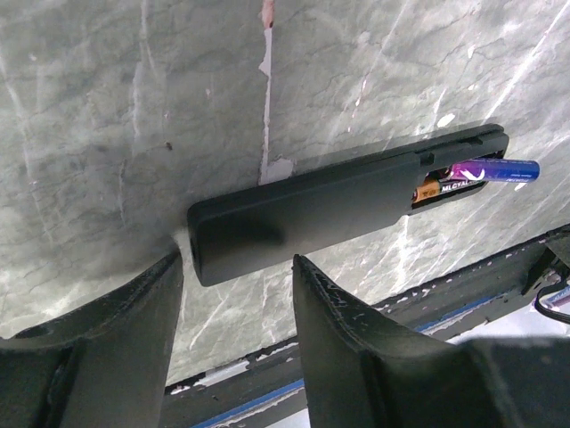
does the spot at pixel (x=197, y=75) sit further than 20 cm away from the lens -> no
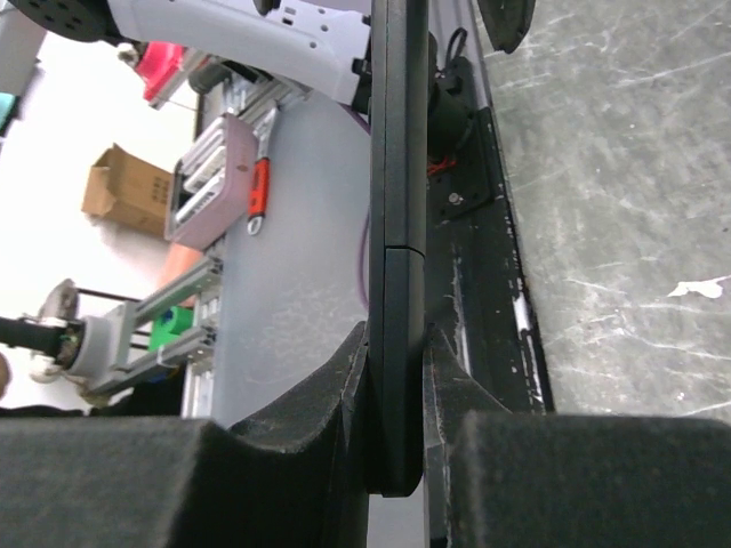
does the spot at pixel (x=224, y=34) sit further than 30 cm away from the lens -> yes
